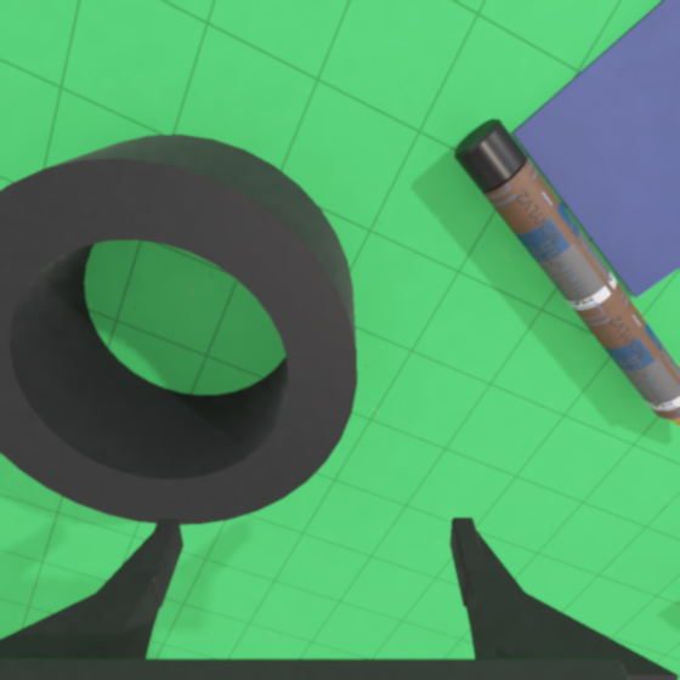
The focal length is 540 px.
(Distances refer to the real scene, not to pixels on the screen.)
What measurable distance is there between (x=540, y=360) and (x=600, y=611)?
15.1 centimetres

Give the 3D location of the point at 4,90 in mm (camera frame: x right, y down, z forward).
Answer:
(-100, -74, 162)

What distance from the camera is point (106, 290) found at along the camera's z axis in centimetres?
19.1

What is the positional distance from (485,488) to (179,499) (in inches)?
5.06

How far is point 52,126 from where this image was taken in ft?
0.546

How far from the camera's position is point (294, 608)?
267 mm

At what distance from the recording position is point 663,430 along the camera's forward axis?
0.218 m

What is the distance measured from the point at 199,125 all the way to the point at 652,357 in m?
0.166

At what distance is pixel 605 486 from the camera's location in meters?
0.231

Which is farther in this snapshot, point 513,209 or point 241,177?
point 513,209

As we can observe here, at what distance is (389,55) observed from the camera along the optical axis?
0.157 metres

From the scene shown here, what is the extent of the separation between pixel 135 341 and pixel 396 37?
134 mm

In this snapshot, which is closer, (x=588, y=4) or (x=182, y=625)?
(x=588, y=4)

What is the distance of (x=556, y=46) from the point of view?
0.156 m

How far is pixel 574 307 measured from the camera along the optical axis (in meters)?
0.181

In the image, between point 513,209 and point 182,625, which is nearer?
point 513,209

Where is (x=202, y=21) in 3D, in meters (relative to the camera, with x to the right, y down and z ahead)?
(-0.039, -0.090, 0.154)
